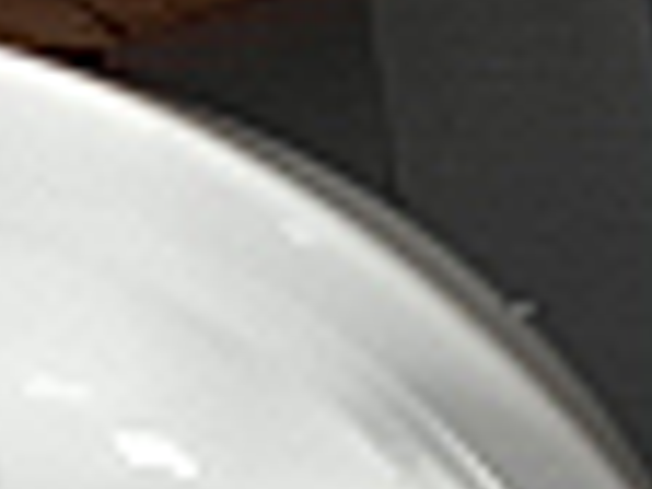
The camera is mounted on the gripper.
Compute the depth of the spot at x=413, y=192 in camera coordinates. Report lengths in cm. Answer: around 45.7 cm
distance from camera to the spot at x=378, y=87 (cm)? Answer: around 52.5 cm
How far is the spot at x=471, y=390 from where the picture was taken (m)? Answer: around 0.112 m
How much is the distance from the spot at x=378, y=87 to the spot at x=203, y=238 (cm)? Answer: around 41.4 cm
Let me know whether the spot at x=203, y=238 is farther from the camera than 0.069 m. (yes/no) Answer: yes
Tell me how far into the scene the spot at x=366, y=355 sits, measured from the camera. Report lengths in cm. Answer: around 11.9 cm
